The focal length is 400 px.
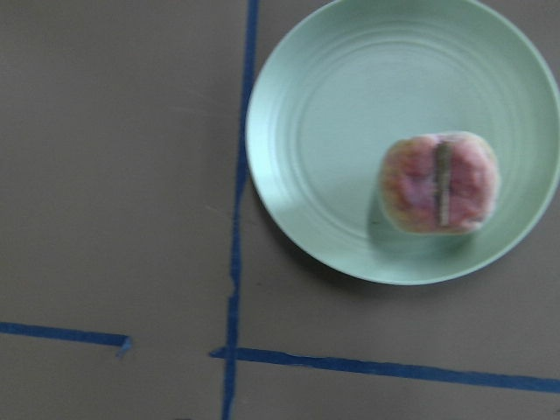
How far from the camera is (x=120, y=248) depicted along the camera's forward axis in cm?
35.8

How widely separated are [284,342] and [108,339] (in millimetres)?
155

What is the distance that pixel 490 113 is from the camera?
306 millimetres

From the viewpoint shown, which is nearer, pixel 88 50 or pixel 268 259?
pixel 268 259

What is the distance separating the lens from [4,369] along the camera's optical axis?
1.198ft

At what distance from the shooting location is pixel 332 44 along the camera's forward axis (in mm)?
326

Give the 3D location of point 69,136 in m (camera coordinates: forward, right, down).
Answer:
(0.378, -0.198, -0.067)

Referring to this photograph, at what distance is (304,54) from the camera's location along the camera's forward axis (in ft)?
1.07

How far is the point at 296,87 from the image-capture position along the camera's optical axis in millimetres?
330

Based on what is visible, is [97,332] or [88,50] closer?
[97,332]

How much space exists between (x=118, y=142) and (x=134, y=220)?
2.91 inches

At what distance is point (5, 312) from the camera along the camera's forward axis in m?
0.37

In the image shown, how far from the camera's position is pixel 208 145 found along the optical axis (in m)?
0.35

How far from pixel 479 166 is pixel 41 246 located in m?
0.37

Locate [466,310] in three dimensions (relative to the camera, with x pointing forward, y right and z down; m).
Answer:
(0.307, 0.141, 0.077)

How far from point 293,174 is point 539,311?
0.691 feet

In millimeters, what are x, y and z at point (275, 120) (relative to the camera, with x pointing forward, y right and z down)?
(330, -5, -72)

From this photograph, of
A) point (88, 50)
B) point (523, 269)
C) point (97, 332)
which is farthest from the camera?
point (88, 50)

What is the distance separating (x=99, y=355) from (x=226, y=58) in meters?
0.28

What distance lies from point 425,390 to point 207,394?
0.17 m

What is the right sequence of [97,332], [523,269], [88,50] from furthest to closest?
1. [88,50]
2. [97,332]
3. [523,269]

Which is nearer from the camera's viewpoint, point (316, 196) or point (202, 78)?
point (316, 196)

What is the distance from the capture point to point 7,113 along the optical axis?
392mm
